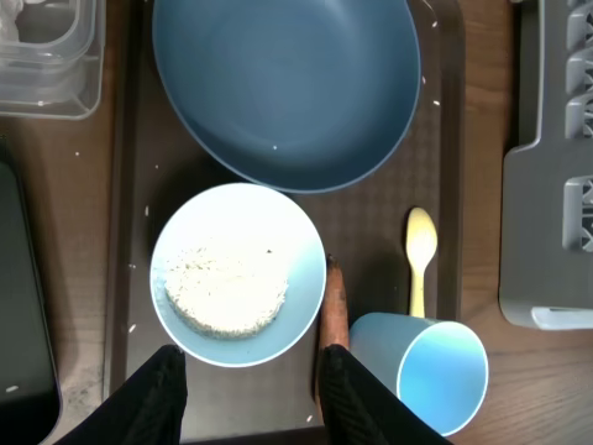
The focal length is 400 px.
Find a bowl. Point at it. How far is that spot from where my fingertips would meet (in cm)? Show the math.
Where the fingertips would meet: at (244, 365), depth ≈ 9.5 cm
Bowl: at (241, 211), depth ≈ 29.2 cm
Forward = object depth - fingertip depth = 29.2 - 9.5 = 19.7 cm
Right of the fingertips ≈ -0.4 cm
Down from the fingertips ≈ -4.2 cm
Total distance = sqrt(forward^2 + right^2 + down^2) = sqrt(19.7^2 + (-0.4)^2 + (-4.2)^2) = 20.1 cm
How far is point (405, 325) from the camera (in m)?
0.283
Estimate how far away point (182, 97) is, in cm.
27.8
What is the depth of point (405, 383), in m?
0.319
